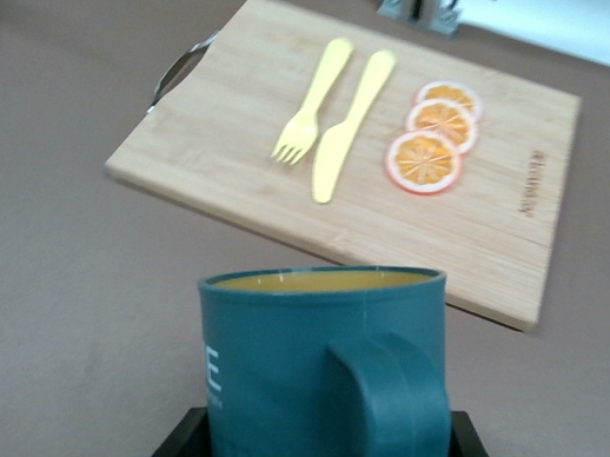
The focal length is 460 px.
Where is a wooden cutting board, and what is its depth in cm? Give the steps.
Position in the image: (197, 152)
Opposite edges: (182, 82), (557, 216)
Apparent size = sqrt((557 - 182)^2 + (216 - 82)^2) = 398 px
True size ≈ 32.1 cm
Depth = focal length * true size / apparent size = 460 * 32.1 / 398 = 37.1 cm
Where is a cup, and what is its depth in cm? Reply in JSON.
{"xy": [327, 406], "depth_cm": 9.9}
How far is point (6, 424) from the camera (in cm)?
25.9
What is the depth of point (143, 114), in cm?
38.0
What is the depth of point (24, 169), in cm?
34.4
